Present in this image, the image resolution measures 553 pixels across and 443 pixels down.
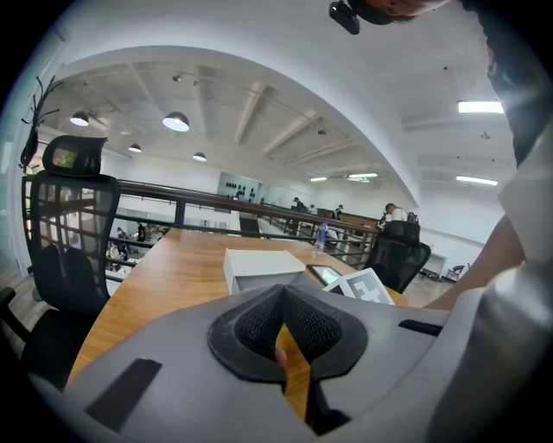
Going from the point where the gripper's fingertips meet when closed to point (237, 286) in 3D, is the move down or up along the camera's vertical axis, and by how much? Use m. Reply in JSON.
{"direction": "down", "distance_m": 0.105}

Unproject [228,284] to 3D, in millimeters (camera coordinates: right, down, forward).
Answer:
(-144, 186, 340)

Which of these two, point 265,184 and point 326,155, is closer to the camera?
point 326,155

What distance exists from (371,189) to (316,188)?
2.743m

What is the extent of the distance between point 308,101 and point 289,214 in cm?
119.4

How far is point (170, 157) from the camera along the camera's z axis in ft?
14.309

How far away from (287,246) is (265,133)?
195.75 inches

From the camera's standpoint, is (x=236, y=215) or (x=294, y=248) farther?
(x=236, y=215)

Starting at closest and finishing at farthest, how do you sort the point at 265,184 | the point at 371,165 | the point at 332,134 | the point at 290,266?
the point at 290,266
the point at 332,134
the point at 371,165
the point at 265,184

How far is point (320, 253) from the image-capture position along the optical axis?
2.834 feet

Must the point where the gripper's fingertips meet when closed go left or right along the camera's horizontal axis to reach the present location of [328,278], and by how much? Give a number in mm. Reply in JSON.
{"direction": "right", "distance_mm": 209}

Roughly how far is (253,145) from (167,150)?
3873mm

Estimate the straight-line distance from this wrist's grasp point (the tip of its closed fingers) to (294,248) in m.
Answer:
0.770

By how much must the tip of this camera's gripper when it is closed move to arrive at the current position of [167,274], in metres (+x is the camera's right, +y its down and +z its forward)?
(-0.332, 0.107, 0.185)

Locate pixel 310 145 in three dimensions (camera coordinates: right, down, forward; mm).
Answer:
(1204, -2760, 4387)

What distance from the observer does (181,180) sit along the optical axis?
4829 millimetres

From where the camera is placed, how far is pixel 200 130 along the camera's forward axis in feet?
13.586

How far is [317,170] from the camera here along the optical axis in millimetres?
5768

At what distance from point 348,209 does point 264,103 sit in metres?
5.224

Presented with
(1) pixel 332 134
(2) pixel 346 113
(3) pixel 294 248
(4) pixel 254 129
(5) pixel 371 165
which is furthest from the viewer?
(4) pixel 254 129

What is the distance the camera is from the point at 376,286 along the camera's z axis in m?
0.140

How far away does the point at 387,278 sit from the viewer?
2.672 feet

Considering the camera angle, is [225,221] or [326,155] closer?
[326,155]

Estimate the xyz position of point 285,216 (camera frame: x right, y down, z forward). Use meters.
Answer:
(0.062, -0.026, 1.097)

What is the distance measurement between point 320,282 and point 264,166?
245.27 inches

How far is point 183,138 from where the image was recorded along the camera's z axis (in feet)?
13.855

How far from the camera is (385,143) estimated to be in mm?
1590
